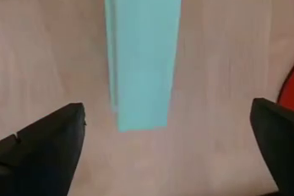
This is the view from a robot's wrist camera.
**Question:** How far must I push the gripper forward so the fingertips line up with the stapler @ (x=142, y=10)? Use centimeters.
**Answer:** roughly 1.9 cm

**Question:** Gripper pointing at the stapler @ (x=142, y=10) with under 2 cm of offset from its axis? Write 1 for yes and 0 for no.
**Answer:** 0

